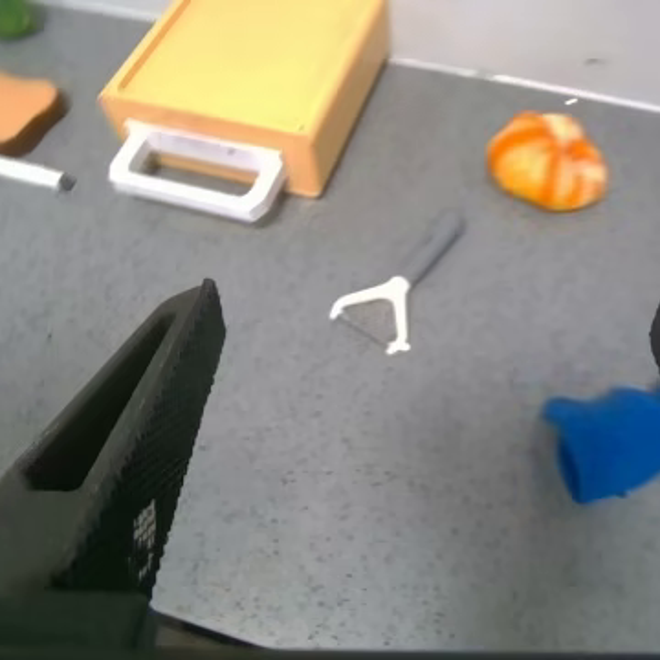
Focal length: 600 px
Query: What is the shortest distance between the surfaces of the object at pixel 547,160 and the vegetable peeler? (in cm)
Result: 4.8 centimetres.
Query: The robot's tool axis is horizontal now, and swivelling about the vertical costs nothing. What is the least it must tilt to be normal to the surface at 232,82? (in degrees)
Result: 89 deg.
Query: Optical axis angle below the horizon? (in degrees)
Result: 61 deg.
